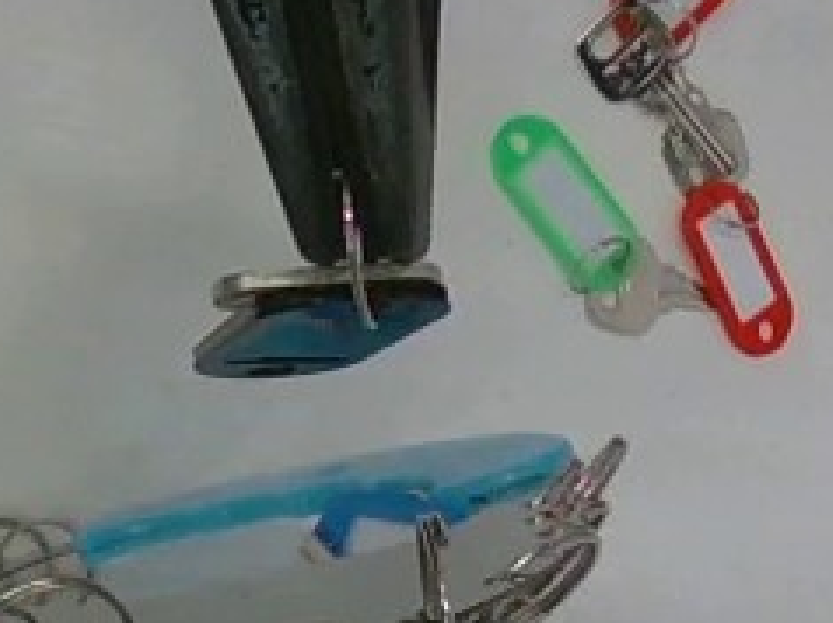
Input: If the camera were centred on the green tagged key at (554, 187) and should pan to centre the red tag at (733, 257), which pan direction would be an error, right or left?
Output: left
Input: To keep the red tag at (733, 257) from colliding with the green tagged key at (554, 187), which sideways direction in the image should it not be moved, left or right?
Output: left
